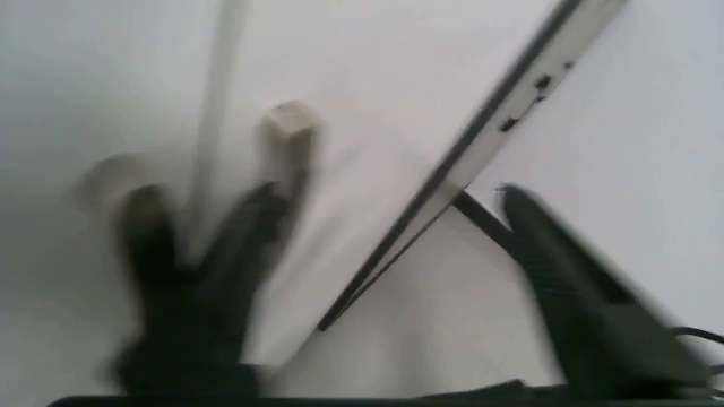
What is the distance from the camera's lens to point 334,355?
0.766m

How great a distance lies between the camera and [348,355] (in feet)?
2.553
